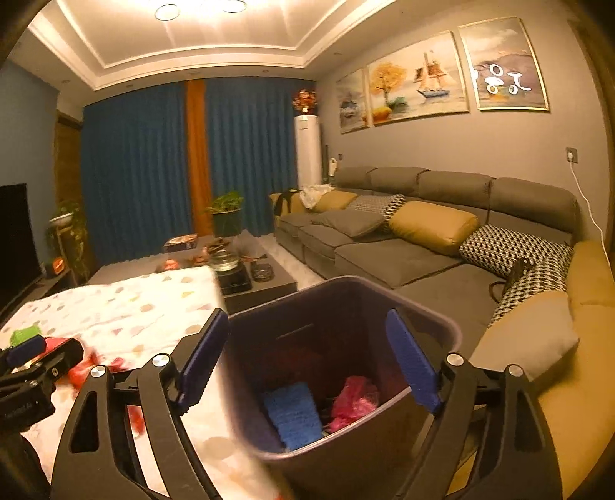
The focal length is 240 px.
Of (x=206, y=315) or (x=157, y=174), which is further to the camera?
(x=157, y=174)

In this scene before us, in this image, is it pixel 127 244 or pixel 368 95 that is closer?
pixel 368 95

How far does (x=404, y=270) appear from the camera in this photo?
1144 millimetres

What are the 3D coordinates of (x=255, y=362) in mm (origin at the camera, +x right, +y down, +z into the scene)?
(-78, 170, 334)

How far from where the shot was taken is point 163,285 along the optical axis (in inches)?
20.12

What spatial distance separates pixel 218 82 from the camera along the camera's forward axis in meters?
2.62

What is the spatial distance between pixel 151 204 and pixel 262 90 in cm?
228.3

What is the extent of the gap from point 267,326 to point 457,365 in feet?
1.00

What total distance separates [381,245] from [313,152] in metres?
2.14

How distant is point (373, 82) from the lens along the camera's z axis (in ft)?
6.83

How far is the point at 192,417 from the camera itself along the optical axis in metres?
0.19

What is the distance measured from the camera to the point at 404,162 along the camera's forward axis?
2.07m

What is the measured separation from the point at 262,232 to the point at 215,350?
3.50m

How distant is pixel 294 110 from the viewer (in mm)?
3188

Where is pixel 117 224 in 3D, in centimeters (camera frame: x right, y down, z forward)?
(-262.9, -38.2, 252.9)

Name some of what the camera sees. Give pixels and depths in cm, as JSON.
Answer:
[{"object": "pink bag", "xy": [354, 400], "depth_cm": 34.4}, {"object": "bin", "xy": [346, 308], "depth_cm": 37.1}]

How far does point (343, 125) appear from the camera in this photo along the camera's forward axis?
2814 mm

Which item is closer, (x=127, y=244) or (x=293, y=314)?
(x=293, y=314)
